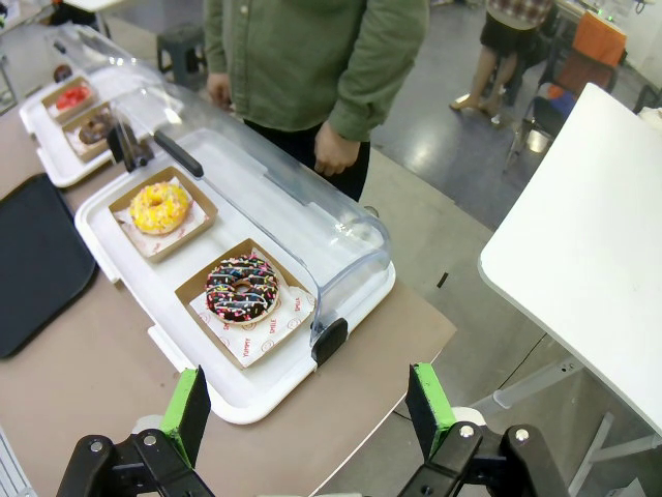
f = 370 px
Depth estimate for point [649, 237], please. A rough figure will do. 67 centimeters
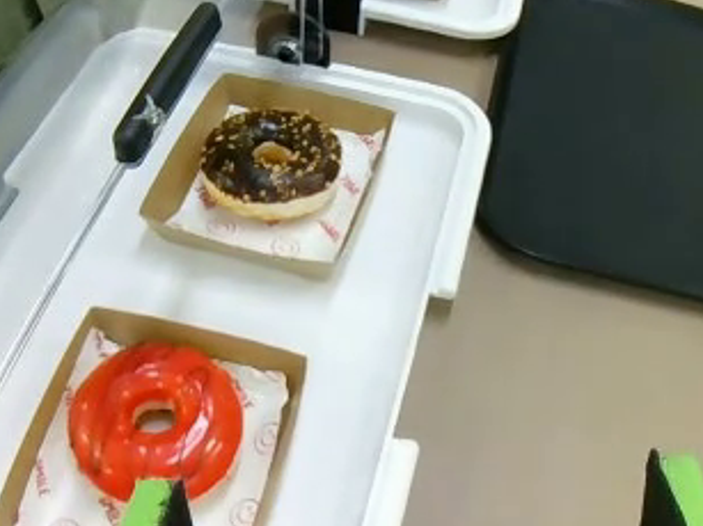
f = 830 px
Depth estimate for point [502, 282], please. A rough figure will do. 53 centimeters
